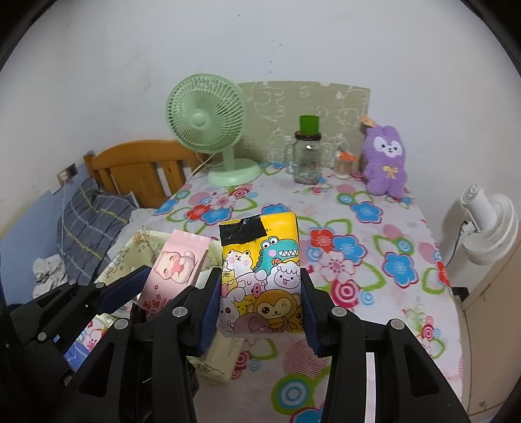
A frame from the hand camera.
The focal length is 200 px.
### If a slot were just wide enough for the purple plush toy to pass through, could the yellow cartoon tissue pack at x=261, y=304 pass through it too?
Yes.

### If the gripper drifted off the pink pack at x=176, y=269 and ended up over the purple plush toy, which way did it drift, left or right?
Right.

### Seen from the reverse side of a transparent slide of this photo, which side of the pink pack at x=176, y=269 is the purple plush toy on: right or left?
Left.

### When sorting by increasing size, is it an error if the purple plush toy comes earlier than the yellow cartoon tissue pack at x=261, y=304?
Yes.

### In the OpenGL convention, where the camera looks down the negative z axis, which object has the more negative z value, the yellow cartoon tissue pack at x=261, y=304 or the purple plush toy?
The purple plush toy.

